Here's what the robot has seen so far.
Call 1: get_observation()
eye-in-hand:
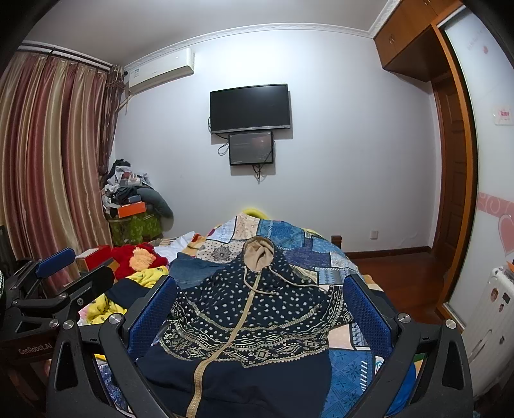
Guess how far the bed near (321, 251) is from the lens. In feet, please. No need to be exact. 3 ft
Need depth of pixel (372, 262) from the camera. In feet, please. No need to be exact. 6 ft
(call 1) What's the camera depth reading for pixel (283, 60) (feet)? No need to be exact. 5 ft
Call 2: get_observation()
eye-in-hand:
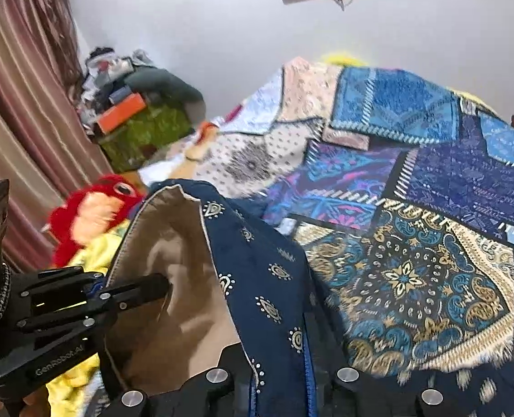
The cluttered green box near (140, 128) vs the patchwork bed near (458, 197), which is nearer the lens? The patchwork bed
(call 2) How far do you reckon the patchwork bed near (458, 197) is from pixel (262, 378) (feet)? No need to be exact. 1 ft
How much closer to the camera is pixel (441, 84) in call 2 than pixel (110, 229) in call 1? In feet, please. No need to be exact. 2 ft
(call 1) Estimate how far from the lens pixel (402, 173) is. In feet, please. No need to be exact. 5 ft
